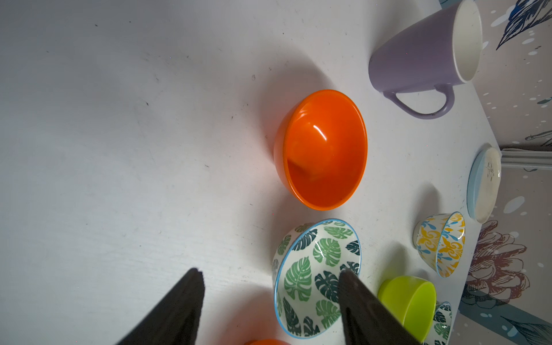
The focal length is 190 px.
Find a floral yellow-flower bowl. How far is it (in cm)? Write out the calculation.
Position in the image: (440, 233)
Opposite edges: (438, 214), (438, 274)
Span in pixels = 274 - 214 = 60 px
True span ~ 11.1 cm
Depth = focal length * true span / span in pixels = 190 * 11.1 / 60 = 35.1 cm
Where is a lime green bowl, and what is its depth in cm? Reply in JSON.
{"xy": [407, 293], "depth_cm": 30.8}
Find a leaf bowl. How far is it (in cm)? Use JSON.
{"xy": [319, 249], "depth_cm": 25.4}
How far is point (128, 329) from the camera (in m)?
0.17
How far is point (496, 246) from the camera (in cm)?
61.4
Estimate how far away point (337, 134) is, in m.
0.23
